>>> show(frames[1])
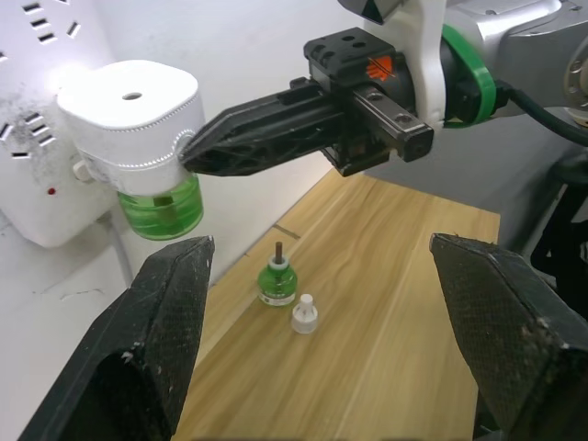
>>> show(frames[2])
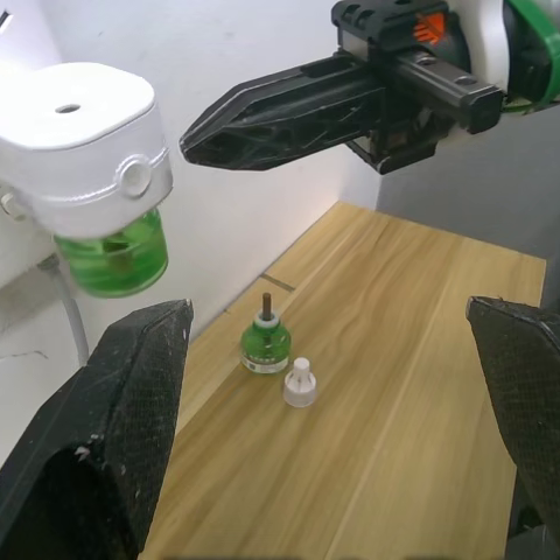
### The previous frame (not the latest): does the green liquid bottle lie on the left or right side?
left

